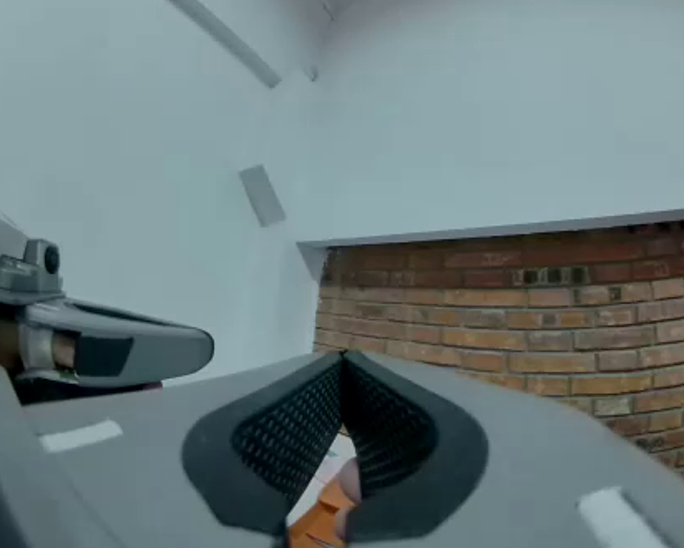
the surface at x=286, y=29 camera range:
0.888 meters
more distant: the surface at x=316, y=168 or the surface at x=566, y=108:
the surface at x=316, y=168
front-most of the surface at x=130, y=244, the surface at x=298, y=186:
the surface at x=130, y=244
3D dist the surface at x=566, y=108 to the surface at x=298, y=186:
0.940 meters
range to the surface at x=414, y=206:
0.682 meters
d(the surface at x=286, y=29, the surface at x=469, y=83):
0.985 meters
